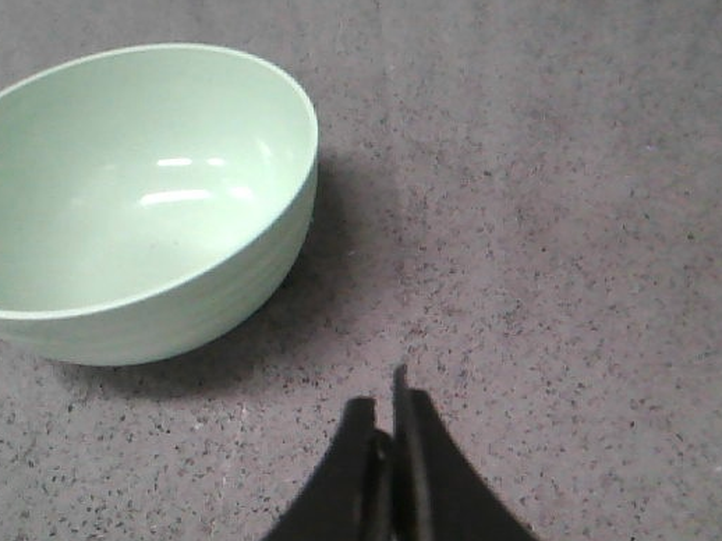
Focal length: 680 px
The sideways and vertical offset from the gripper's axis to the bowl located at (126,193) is 0.156m left and 0.037m down.
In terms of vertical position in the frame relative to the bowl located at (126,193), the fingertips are further down.
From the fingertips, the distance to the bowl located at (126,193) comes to 0.343m.
